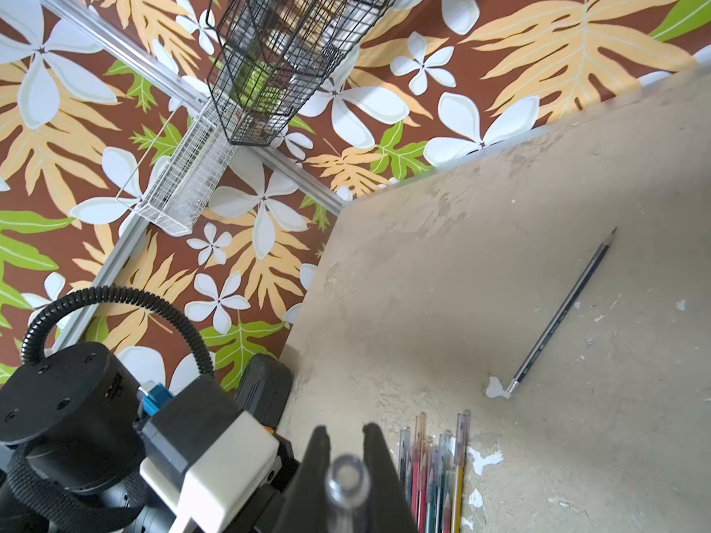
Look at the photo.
The distance from the camera to the translucent cap seen at (346, 477) comes out to sixty-nine millimetres.
The camera is separated from the surface at (338, 141) by seven hundred nineteen millimetres.
The camera depth at the surface at (429, 203) is five hundred ninety-one millimetres.
